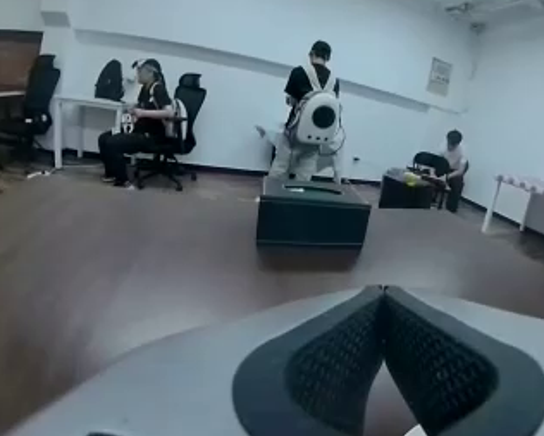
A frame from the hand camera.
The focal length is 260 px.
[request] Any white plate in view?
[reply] no
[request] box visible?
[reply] yes
